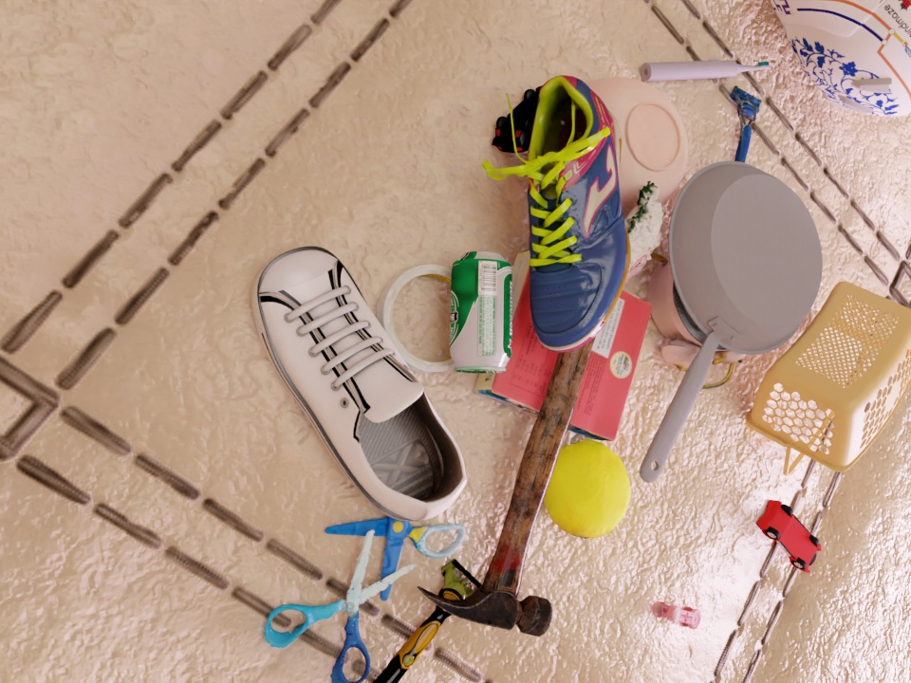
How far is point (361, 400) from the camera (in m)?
0.637
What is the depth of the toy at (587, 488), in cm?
82.3
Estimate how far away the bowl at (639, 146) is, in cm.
86.0
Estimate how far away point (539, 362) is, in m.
0.803
